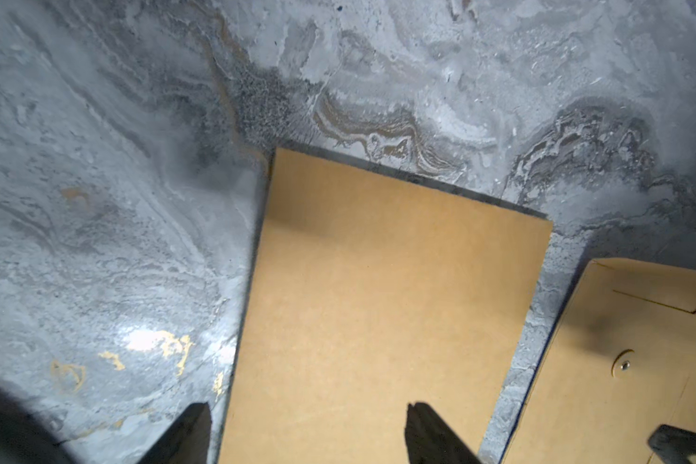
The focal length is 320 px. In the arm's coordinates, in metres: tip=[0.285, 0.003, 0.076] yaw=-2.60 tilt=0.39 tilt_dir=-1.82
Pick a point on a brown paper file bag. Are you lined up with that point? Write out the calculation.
Brown paper file bag: at (395, 273)
Going straight down, the gripper lands at: (275, 327)
Gap right in the picture ≈ 0.065 m
Gap up in the picture ≈ 0.022 m
Picture right, in the arm's axes = (cos(yaw), sin(yaw)) = (cos(-2.60), sin(-2.60)) = (-0.857, -0.516)
Picture up, in the arm's axes = (-sin(yaw), cos(yaw)) = (0.516, -0.857)
Move = gap right * picture right + gap up * picture up = 0.065 * (-0.857, -0.516) + 0.022 * (0.516, -0.857) = (-0.044, -0.052) m
New position = tip + move = (0.285, 0.003) + (-0.044, -0.052) = (0.241, -0.049) m
Distance to move = sqrt((-0.044)^2 + (-0.052)^2) = 0.068 m
Lined up (within 0.02 m)? 0.068 >= 0.02, so no
